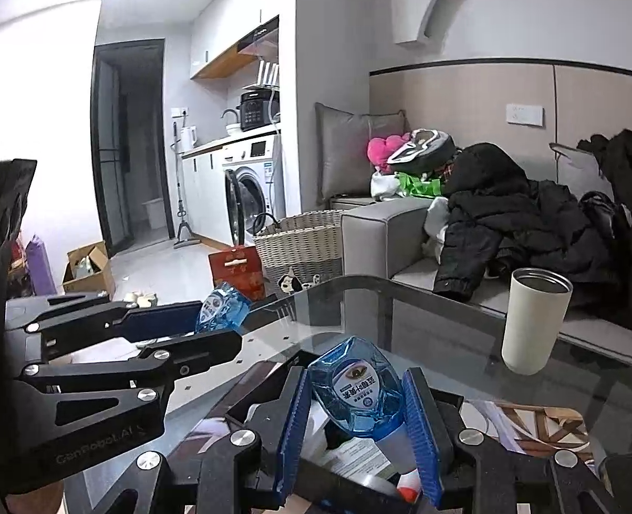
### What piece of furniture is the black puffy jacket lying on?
On the grey sofa

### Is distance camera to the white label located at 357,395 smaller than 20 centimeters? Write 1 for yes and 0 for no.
1

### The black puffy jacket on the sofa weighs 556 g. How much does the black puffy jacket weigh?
The black puffy jacket weighs 556 g.

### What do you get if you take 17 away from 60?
It leaves 43

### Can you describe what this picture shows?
Black and blue gripper jaws hold a clear blue bottle above a glass table in a home, with a sofa piled with clothes and bags and a washing machine in the background.

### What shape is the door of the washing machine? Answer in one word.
Round

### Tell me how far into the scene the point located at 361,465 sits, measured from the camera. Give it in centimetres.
23.9

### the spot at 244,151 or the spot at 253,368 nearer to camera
spot at 253,368

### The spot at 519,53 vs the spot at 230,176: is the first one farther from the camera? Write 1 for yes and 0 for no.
0

